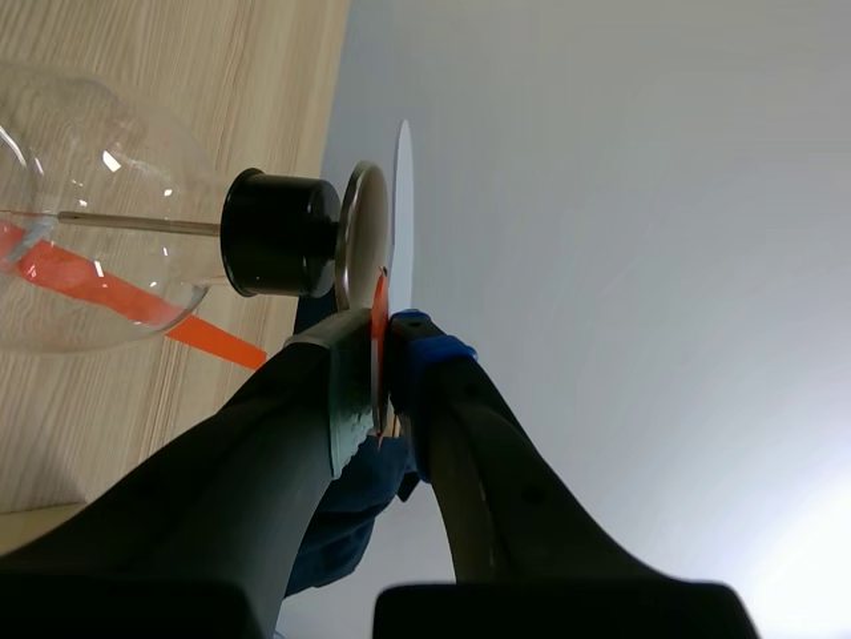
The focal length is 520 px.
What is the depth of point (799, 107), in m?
0.663
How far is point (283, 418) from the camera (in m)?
0.082
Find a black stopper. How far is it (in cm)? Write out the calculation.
Position in the image: (279, 220)
Edge pixels: (273, 293), (284, 178)
Size in pixels = sqrt((284 - 273)^2 + (293 - 178)^2) = 116 px
Real size: about 3.4 cm
Depth = focal length * real size / size in pixels = 520 * 3.4 / 116 = 15.2 cm
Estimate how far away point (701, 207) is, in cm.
71.0
